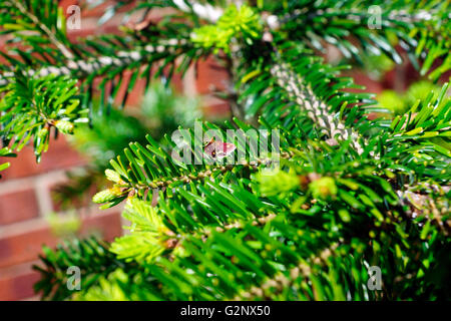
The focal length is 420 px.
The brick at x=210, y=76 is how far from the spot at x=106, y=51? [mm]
412
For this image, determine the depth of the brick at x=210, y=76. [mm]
853
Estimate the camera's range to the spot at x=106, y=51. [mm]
457
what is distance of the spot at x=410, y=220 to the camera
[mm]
306
